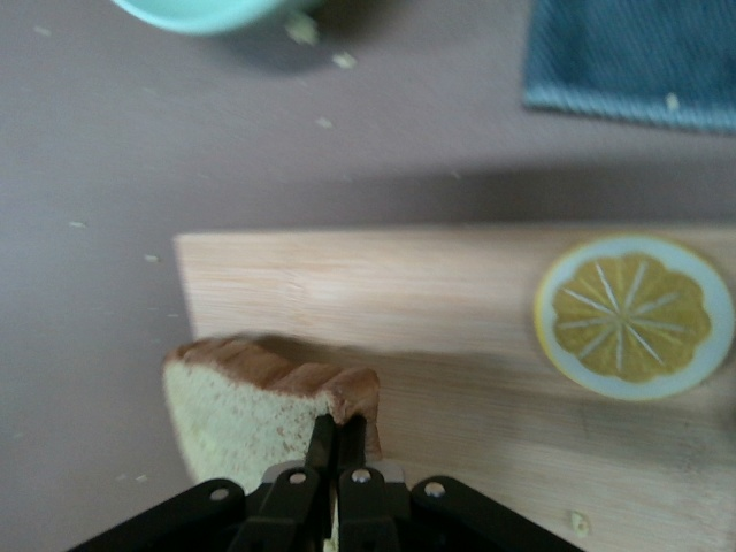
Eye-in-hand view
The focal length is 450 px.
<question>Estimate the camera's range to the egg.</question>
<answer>I can't answer that: there isn't an egg in the photo.</answer>
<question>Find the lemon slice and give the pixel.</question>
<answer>[633, 315]</answer>
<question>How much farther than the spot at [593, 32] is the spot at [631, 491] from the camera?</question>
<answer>0.028 meters</answer>
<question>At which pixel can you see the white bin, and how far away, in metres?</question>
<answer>I don't see any white bin in this image.</answer>
